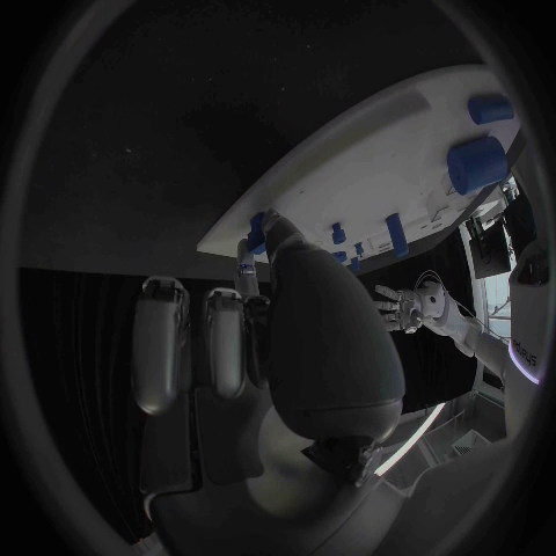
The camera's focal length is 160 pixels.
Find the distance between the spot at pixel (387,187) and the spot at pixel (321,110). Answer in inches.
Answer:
3
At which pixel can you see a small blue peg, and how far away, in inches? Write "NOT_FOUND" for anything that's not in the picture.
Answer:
(255,235), 5 inches
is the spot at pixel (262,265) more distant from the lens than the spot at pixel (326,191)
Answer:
yep
